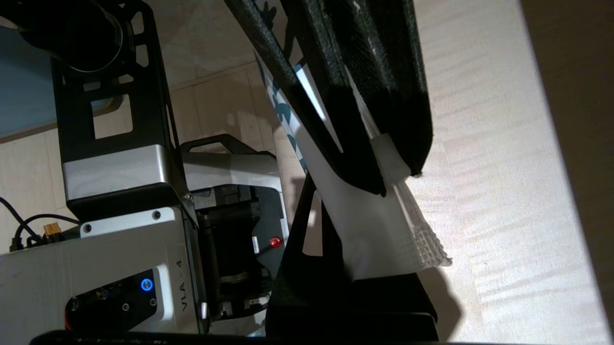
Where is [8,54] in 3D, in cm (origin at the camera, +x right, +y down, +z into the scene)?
(-71.3, -28.2, 72.2)

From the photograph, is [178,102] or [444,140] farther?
[178,102]

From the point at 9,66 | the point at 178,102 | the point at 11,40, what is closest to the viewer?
the point at 11,40

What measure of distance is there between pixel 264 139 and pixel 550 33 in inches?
33.59

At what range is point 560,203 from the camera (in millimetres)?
215

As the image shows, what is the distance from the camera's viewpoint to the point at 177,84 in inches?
43.25

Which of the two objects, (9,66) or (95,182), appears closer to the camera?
(95,182)

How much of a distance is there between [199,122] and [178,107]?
103 mm

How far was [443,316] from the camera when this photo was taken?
218mm

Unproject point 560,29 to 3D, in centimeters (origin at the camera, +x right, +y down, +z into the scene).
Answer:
(18.3, -10.6, 22.6)

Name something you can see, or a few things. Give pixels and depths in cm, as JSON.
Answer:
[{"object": "bag", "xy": [422, 239], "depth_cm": 7.5}]

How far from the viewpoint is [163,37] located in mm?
1128

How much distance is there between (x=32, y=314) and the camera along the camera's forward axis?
0.624 ft

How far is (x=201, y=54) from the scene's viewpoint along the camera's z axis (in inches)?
43.08

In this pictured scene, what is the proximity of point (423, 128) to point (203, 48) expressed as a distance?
1.188 m

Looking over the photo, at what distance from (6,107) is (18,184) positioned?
1.128 ft

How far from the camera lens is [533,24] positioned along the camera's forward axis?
22.9cm

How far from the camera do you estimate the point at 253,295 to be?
31.99 inches
